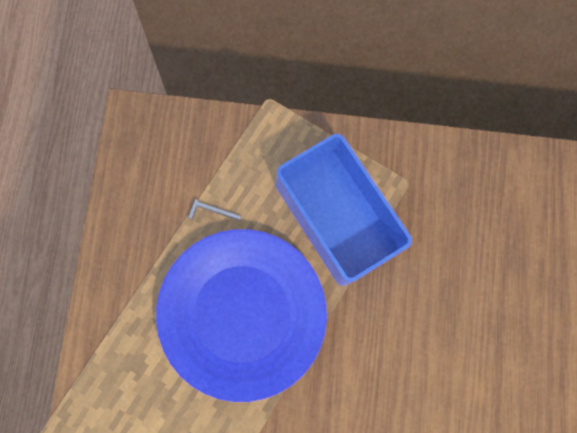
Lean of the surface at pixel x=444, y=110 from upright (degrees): 0°
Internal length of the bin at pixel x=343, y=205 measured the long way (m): 0.173 metres
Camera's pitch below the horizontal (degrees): 77°
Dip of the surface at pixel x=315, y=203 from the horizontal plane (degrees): 0°
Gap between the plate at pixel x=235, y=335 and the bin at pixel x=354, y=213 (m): 0.021 metres
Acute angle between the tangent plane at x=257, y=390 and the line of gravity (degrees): 66°
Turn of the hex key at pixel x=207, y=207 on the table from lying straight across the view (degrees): 18°
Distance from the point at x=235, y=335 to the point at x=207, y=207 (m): 0.184 metres
